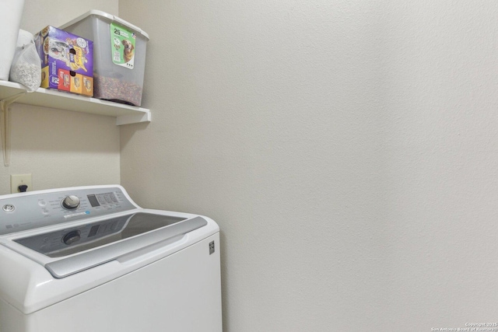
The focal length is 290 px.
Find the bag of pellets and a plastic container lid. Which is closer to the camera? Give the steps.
Bag of pellets: pixel (26, 66), depth ~ 98.2 cm
Plastic container lid: pixel (107, 17), depth ~ 124.3 cm
Comparison: 98.2 < 124.3
Answer: bag of pellets
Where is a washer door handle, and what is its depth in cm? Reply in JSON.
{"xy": [120, 249], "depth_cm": 84.3}
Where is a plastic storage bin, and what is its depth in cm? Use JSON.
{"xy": [113, 55], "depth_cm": 128.0}
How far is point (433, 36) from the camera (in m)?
0.926
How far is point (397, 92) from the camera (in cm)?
97.3
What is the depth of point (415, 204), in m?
0.950
